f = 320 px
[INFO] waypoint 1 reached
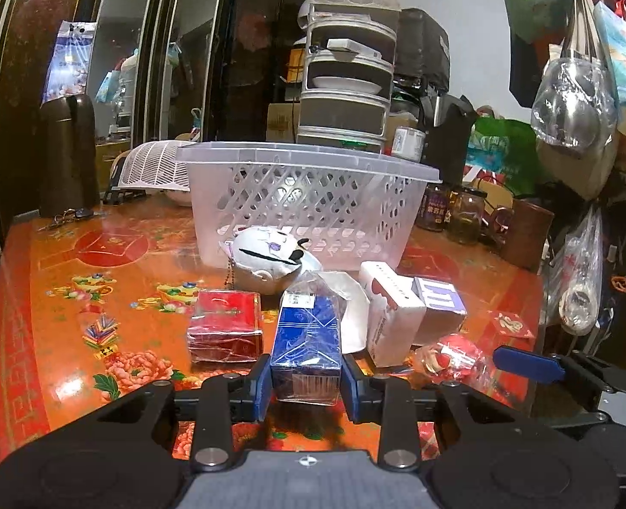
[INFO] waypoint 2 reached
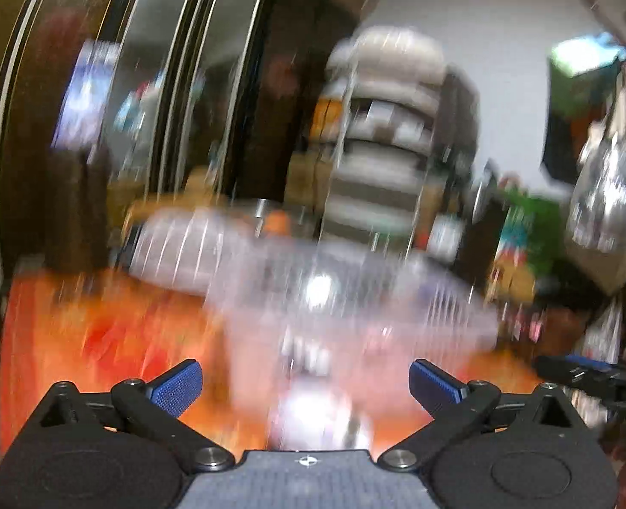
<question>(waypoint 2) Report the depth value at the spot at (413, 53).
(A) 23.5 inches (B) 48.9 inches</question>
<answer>A</answer>
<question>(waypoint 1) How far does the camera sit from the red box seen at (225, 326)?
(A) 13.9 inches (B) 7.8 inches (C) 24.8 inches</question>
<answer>B</answer>
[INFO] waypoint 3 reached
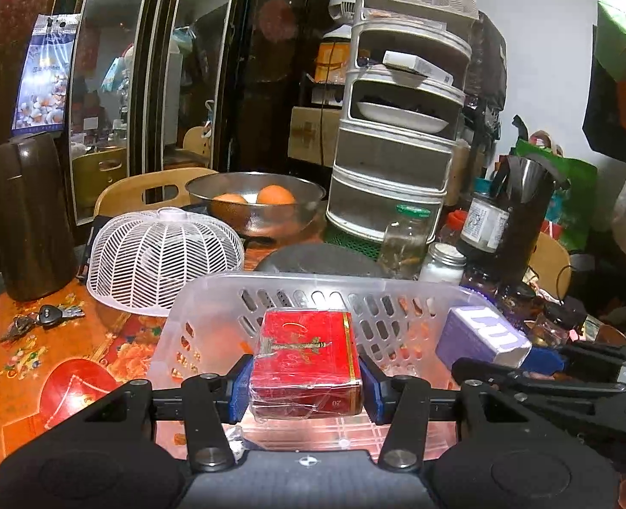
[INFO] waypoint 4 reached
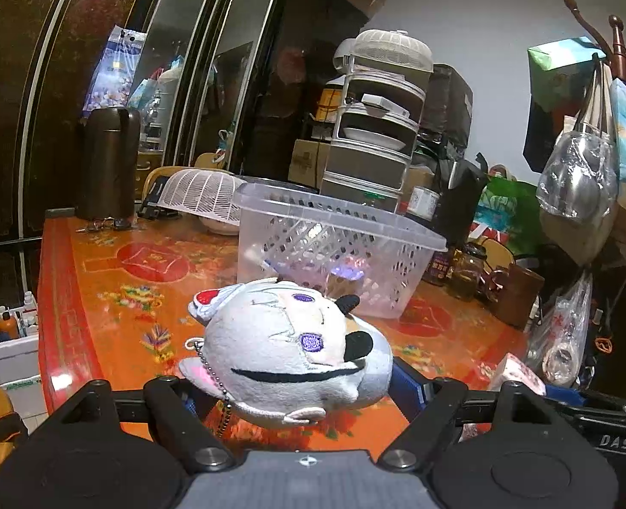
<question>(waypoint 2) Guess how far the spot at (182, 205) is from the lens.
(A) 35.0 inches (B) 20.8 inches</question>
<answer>A</answer>
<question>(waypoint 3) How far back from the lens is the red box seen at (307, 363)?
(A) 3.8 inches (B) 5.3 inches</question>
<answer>B</answer>
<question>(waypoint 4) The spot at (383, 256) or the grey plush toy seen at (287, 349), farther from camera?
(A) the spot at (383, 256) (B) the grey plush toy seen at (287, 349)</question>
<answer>A</answer>
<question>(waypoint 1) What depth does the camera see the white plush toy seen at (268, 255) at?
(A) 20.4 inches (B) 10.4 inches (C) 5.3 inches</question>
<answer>B</answer>
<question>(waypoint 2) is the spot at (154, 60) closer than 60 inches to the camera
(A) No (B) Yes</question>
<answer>B</answer>
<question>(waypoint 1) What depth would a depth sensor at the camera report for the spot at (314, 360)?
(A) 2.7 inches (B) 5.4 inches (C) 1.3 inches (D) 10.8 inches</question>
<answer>B</answer>
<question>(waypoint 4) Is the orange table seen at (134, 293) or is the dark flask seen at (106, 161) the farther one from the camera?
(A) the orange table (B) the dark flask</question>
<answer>B</answer>
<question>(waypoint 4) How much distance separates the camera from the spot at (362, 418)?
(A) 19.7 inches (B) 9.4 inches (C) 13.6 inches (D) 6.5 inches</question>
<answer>B</answer>
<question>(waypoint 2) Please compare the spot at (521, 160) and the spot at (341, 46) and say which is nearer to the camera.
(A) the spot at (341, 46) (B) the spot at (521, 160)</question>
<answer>B</answer>
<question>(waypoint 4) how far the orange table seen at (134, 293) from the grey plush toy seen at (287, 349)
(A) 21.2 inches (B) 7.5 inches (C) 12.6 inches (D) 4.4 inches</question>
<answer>C</answer>
